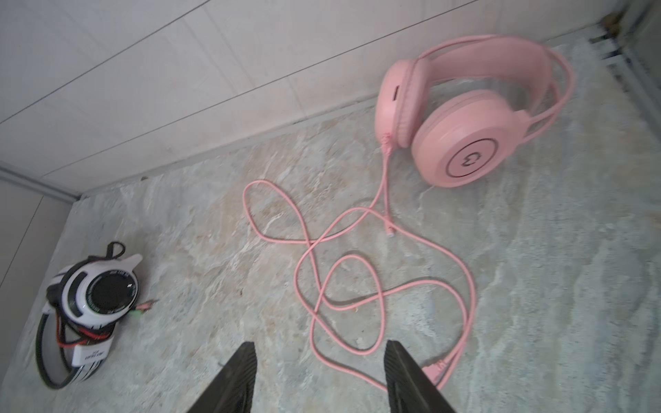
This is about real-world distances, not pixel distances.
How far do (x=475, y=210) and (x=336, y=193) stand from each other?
18.3cm

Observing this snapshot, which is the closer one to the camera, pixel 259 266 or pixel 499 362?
pixel 499 362

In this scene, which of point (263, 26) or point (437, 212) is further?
point (263, 26)

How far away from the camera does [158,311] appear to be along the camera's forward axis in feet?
1.327

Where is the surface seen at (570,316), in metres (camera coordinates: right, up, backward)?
(0.242, -0.084, -0.222)

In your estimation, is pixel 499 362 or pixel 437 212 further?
pixel 437 212

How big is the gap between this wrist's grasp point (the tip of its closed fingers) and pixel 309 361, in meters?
0.227

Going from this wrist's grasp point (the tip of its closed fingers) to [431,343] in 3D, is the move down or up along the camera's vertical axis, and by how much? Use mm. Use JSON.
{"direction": "down", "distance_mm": 73}

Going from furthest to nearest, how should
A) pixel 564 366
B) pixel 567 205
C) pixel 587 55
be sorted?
pixel 587 55 > pixel 567 205 > pixel 564 366

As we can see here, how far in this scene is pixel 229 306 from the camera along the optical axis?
358 millimetres

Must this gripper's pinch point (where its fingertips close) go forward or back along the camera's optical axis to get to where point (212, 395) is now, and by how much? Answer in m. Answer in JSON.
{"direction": "back", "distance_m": 0.029}

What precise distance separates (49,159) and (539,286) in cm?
94.1

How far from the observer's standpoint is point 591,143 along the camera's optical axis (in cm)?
26.4

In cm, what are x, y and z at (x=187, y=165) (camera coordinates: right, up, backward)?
(-29.4, 11.9, -51.9)

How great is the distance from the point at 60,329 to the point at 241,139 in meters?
0.437

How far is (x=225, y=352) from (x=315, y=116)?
39.4 cm

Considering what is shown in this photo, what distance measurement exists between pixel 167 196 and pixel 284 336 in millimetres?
393

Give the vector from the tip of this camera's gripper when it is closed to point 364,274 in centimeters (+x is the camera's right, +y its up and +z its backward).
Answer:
(6.0, -1.4, -20.9)

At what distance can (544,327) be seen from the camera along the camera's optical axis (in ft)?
0.742

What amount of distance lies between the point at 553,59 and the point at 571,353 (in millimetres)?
342

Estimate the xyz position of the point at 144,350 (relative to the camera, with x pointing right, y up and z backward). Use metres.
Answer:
(-0.291, -0.200, -0.388)

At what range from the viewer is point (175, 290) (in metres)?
0.407

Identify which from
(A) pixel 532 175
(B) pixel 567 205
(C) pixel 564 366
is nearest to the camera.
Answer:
(C) pixel 564 366

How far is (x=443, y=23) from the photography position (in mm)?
325

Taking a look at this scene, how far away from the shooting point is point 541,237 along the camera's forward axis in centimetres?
25.1

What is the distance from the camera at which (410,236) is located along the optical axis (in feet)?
0.980

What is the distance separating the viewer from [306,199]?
375mm
